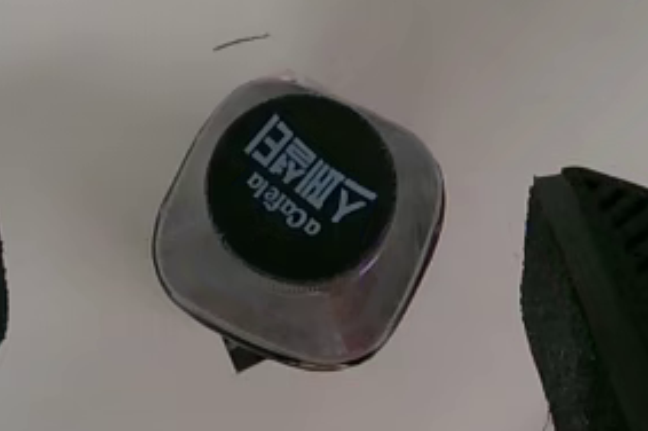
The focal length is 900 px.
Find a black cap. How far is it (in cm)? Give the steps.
Location: (301, 175)
Endpoints: (301, 95), (301, 283)
Size in the image = 283 - 95 = 188 px
True size ~ 3.9 cm
Distance from the camera = focal length * true size / size in the image = 900 * 3.9 / 188 = 18.7 cm
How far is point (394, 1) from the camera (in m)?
0.366
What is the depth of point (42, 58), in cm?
35.5
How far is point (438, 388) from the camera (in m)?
0.331
